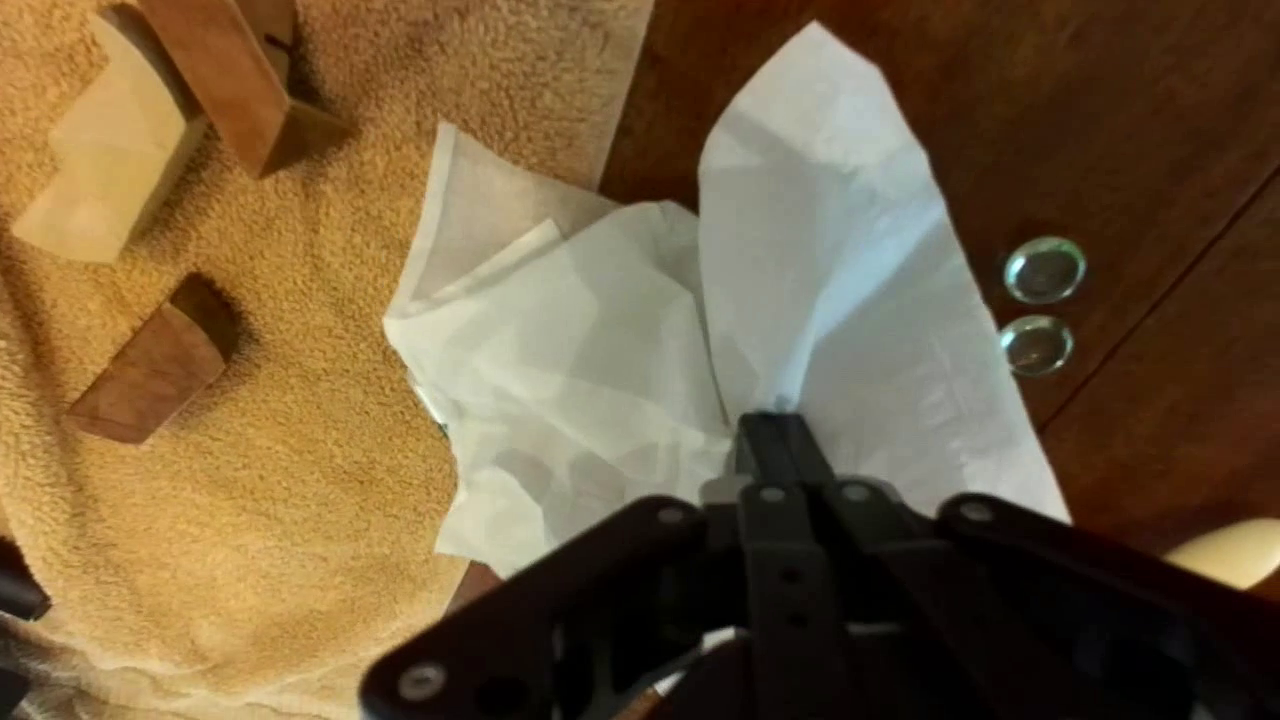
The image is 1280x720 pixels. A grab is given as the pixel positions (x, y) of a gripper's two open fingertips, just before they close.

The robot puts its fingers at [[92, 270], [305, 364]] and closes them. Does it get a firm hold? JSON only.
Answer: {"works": true}

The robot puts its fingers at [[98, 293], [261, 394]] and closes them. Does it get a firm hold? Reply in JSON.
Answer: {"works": true}

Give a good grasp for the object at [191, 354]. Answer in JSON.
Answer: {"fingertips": [[107, 304], [241, 396]]}

